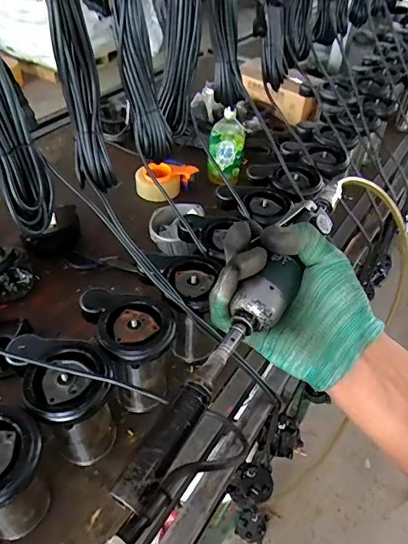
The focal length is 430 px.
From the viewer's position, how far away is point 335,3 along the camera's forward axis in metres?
0.997

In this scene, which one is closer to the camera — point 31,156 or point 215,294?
point 215,294

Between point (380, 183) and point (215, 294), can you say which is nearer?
point (215, 294)

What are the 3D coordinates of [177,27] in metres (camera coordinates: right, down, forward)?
(-0.043, -0.393, 0.688)

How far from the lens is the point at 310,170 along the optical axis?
0.952 meters

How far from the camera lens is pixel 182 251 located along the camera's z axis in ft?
3.161

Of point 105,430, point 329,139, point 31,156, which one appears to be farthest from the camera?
point 329,139

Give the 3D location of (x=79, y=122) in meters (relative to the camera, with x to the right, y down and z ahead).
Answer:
(-0.172, -0.206, 0.591)

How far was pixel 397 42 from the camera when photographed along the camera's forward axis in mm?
1430

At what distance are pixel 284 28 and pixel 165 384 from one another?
2.417 feet

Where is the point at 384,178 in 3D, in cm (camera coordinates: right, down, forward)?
(47.8, -24.8, 113.5)

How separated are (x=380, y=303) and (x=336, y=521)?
0.815 m

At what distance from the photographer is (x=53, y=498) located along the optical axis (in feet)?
2.080

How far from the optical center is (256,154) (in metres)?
1.265

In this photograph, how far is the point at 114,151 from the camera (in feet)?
4.194

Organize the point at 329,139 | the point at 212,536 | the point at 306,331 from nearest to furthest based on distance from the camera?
the point at 306,331 → the point at 329,139 → the point at 212,536

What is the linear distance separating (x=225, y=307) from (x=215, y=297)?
0.011m

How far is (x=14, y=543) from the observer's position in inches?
23.10

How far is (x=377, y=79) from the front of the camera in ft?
4.201

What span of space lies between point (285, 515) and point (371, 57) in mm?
1485

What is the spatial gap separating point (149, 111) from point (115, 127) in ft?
2.323

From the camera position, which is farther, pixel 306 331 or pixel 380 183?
pixel 380 183

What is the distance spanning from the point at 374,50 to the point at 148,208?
3.079ft
